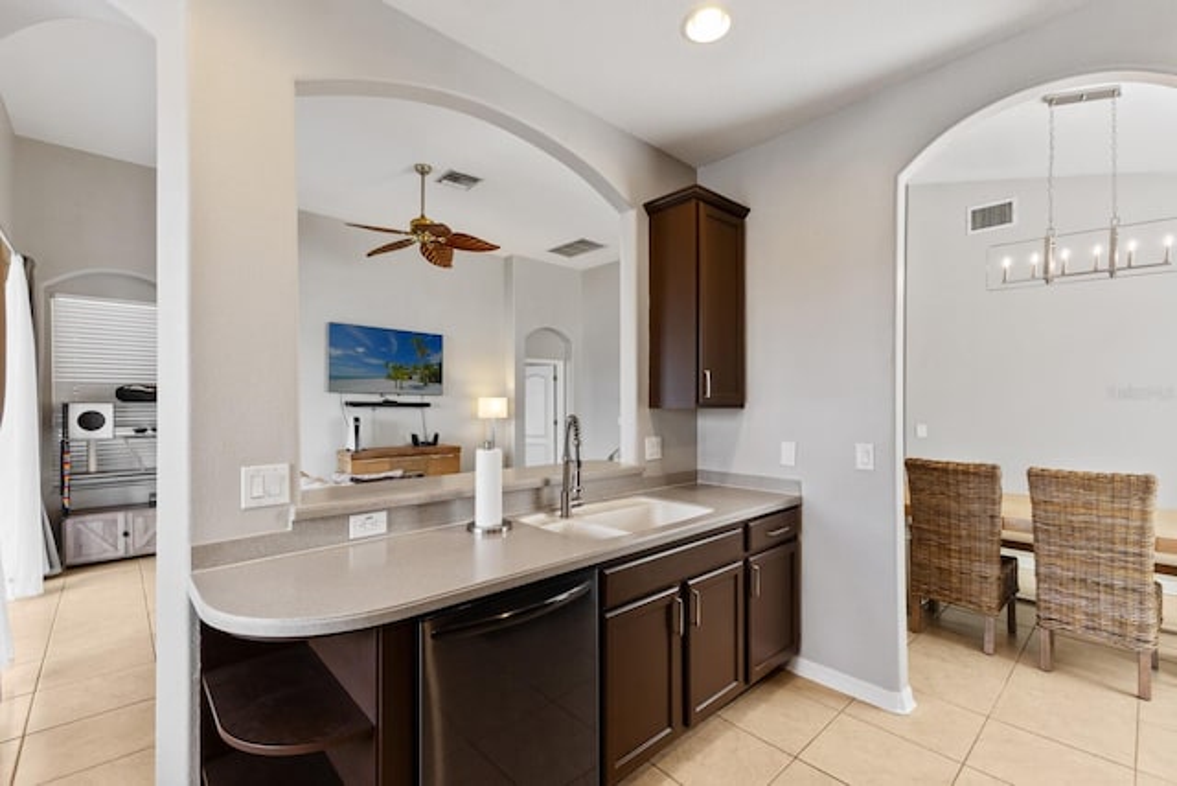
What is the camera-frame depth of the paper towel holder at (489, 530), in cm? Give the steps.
Edge pixels: (465, 529), (512, 526)
Actual size parallel to the image plane: about 17.8 cm
Apparent size = sqrt((512 - 465)^2 + (529 - 526)^2) = 47 px
Focal length: about 530 px
Depth = focal length * actual size / apparent size = 530 * 17.8 / 47 = 200.7 cm
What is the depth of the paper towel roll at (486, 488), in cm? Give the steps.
Edge pixels: (488, 447), (488, 530)
Actual size parallel to the image plane: about 31.3 cm
Apparent size = 530 - 447 = 83 px
Depth = focal length * actual size / apparent size = 530 * 31.3 / 83 = 199.9 cm
